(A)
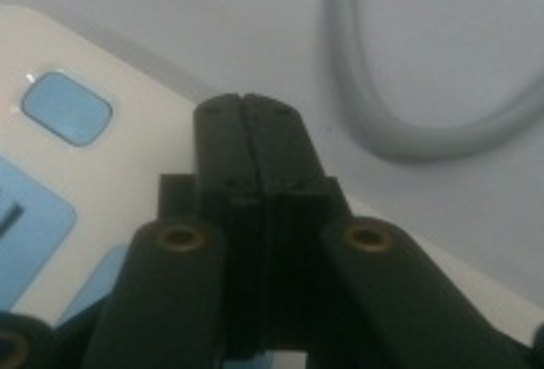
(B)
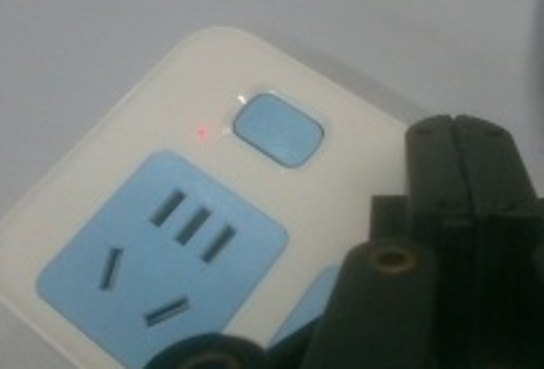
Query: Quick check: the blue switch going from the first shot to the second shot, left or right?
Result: right
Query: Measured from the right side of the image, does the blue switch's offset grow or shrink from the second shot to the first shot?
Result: grow
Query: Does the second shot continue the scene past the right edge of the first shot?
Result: no
